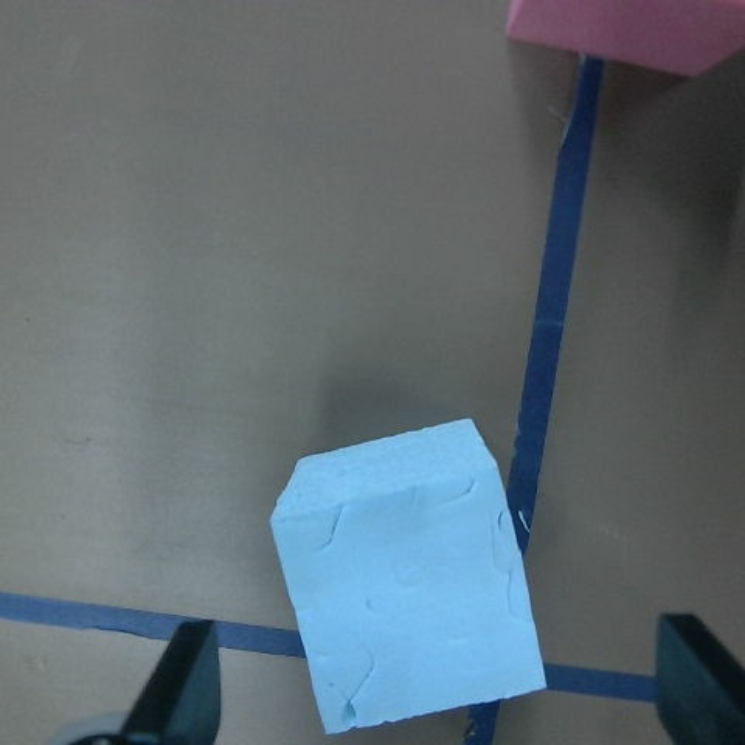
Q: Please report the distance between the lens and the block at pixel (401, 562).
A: 18.2 centimetres
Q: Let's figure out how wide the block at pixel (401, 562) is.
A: 5.8 centimetres
